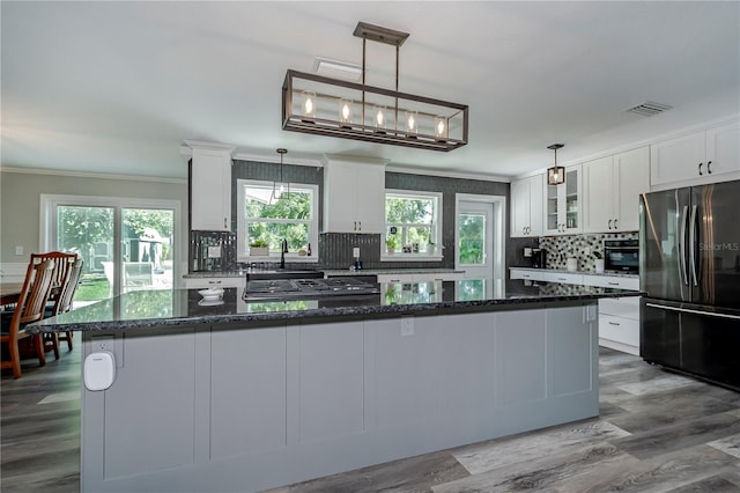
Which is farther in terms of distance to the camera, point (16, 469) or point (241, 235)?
point (241, 235)

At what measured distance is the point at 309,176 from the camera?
5.07 metres

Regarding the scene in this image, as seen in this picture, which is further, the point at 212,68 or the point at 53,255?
the point at 53,255

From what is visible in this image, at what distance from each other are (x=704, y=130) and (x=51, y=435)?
561cm

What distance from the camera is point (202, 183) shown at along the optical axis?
4.34m

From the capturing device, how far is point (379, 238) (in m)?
5.41

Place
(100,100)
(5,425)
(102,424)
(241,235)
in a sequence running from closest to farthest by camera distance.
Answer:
(102,424), (5,425), (100,100), (241,235)

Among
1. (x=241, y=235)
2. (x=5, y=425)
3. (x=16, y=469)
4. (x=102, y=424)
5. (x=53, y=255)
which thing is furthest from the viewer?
(x=241, y=235)

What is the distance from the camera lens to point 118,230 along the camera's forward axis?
5977 mm

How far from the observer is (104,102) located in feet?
10.1

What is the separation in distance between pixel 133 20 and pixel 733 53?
342 cm

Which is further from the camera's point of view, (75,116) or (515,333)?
(75,116)

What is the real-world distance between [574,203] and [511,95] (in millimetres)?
2766

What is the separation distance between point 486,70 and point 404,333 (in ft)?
5.88

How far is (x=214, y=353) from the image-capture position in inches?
70.1

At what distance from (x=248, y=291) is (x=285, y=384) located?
1.95ft

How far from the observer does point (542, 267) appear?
19.4 ft

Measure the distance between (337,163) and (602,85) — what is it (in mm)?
2929

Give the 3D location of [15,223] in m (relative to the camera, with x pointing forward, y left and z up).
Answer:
(5.49, 5.04, 0.32)

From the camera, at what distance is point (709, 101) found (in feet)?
9.93

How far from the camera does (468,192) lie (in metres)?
5.91

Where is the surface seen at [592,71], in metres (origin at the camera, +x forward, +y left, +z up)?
(2.55, -1.47, 1.16)

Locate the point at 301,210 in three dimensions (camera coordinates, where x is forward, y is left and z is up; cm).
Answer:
(513, 91, 48)
